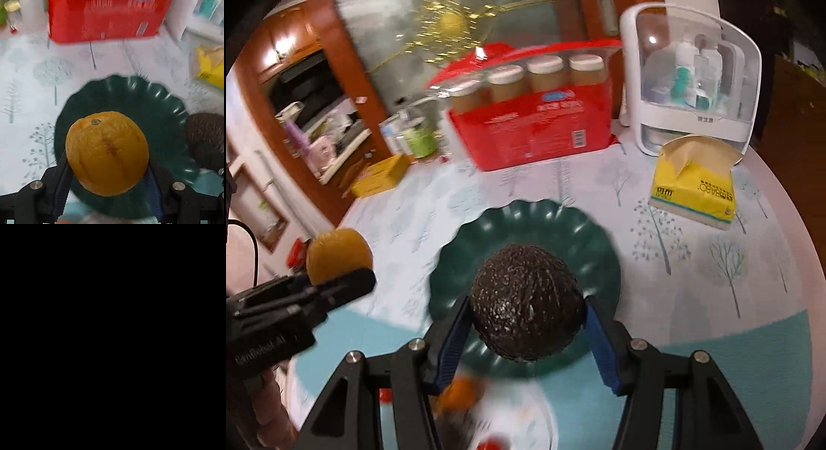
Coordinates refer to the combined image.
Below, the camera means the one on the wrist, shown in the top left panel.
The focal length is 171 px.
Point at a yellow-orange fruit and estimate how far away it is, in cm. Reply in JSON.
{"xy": [107, 152], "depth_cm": 7.7}
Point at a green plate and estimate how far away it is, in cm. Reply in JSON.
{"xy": [161, 100], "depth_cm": 29.8}
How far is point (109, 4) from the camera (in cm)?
28.5
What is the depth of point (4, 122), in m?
0.25
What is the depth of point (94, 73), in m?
0.33
